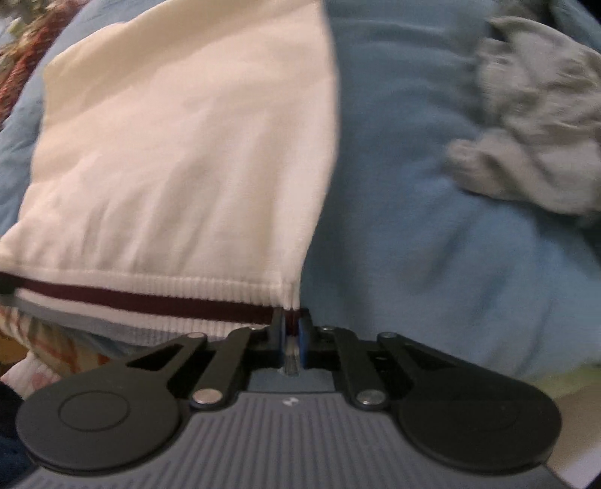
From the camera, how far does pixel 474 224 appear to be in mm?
206

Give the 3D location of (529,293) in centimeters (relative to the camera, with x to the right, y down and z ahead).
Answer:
(21.6, 4.1, 19.0)

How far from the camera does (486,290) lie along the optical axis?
20.0cm

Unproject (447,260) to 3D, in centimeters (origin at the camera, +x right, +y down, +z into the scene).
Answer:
(12.7, 0.9, 20.8)

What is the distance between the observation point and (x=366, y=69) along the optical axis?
0.806ft

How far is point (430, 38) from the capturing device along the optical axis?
0.250 metres

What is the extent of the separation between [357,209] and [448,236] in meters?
0.081

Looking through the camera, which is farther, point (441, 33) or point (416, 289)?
point (441, 33)

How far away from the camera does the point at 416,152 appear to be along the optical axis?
223 mm

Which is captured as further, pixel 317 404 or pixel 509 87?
pixel 509 87

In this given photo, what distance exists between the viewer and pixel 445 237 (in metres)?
0.208

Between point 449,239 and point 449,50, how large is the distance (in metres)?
0.242

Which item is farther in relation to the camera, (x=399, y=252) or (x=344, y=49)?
(x=344, y=49)

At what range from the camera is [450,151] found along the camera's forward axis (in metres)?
0.210

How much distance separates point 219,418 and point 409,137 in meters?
0.253

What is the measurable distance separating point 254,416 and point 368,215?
0.639 feet

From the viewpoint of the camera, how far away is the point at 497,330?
0.194 m
